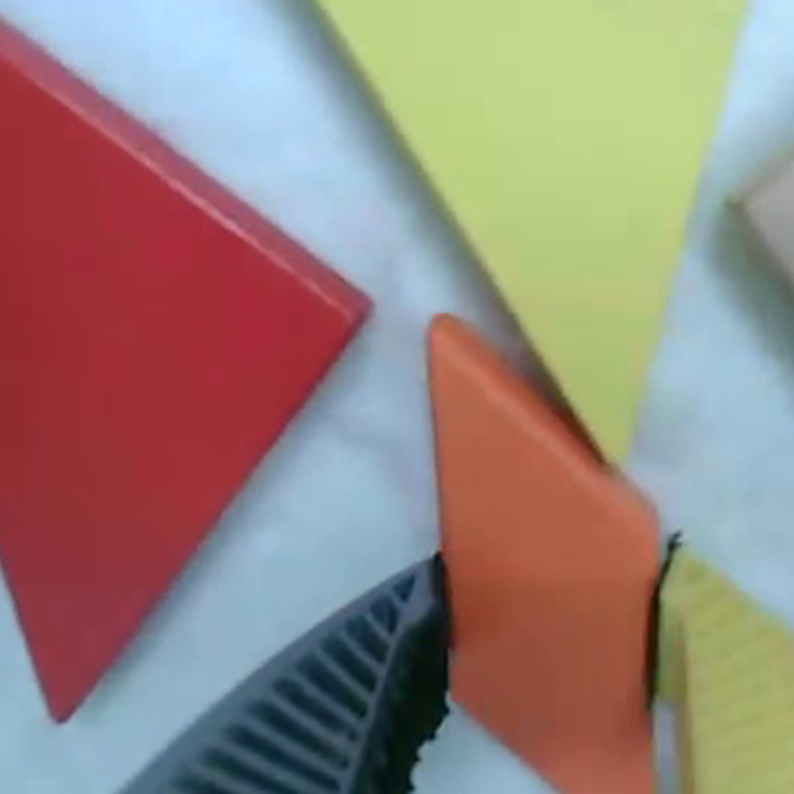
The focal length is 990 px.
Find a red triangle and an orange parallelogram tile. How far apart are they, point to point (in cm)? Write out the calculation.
Red triangle: at (126, 331), depth ≈ 10.5 cm
Orange parallelogram tile: at (552, 545), depth ≈ 11.1 cm
Difference in the image plane ≈ 5.1 cm
Depth difference = 11.1 - 10.5 = 0.6 cm
Total distance = sqrt(difference in the image plane^2 + depth difference^2) = sqrt(5.1^2 + 0.6^2) = 5.1 cm
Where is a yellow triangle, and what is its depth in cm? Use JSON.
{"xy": [543, 34], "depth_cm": 9.3}
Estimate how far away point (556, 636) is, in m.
0.12
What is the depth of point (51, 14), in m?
0.10
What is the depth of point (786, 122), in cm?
10.3
